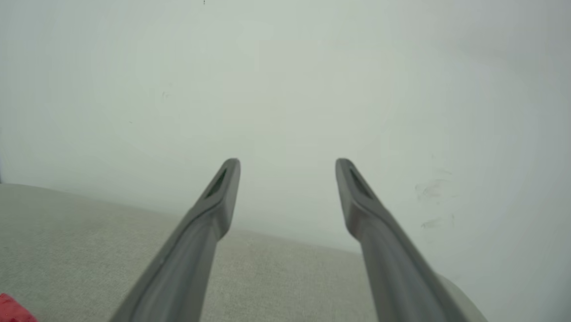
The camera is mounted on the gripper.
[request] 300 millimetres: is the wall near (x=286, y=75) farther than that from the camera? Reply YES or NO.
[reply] YES
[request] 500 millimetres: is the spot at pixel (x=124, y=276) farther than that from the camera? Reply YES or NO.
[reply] NO
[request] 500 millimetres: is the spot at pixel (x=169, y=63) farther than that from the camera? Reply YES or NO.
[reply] YES
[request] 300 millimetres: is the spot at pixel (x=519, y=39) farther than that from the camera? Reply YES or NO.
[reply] YES
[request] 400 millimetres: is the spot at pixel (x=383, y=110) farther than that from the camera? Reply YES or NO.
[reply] YES
